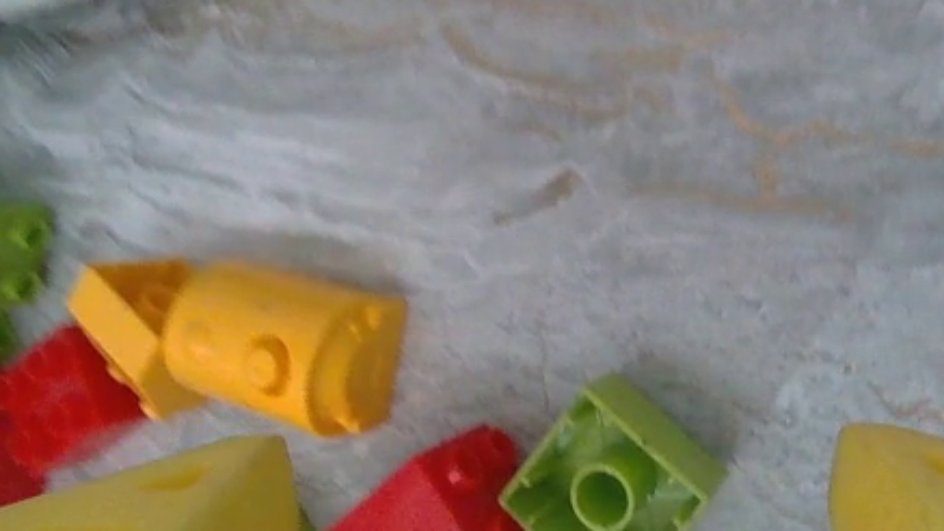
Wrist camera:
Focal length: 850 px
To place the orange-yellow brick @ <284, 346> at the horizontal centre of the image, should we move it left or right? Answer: right
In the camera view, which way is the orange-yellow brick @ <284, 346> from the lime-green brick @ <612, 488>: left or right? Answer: left
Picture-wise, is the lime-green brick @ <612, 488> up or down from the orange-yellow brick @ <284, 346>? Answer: down
